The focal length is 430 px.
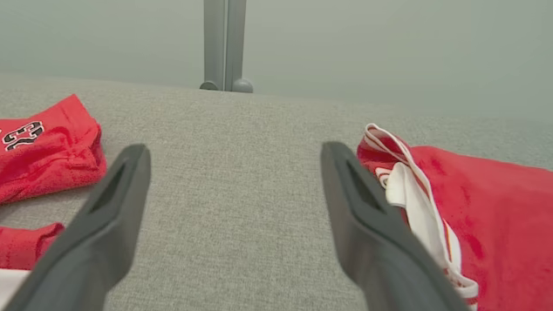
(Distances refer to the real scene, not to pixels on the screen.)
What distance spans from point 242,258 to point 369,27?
582 mm

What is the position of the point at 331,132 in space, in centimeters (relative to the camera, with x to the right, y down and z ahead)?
(4.9, -2.1, 40.4)

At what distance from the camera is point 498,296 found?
0.23 meters

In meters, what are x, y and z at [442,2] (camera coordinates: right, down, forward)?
(0.266, -0.248, 0.716)

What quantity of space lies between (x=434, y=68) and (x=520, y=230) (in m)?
0.56

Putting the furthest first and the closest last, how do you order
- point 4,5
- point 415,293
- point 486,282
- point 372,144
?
point 4,5, point 372,144, point 486,282, point 415,293

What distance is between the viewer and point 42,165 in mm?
281

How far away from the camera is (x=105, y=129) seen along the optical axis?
0.36m

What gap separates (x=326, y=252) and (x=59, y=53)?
0.71 metres

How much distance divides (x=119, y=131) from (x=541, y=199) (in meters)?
0.31

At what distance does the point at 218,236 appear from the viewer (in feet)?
0.90

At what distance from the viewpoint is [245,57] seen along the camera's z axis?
78.1 centimetres

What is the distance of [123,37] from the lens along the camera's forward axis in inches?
29.62

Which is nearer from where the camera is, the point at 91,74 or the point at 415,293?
the point at 415,293

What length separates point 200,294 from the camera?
0.782 ft

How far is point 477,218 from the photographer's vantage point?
267mm

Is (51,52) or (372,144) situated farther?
(51,52)

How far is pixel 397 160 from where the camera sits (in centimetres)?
33.3

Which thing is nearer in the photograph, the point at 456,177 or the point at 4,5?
the point at 456,177

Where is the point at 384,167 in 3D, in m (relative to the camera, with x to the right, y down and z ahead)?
(0.076, 0.008, 0.323)

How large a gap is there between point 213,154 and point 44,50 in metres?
0.61

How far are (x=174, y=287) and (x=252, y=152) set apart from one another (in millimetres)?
143

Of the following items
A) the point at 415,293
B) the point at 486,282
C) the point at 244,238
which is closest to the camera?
the point at 415,293
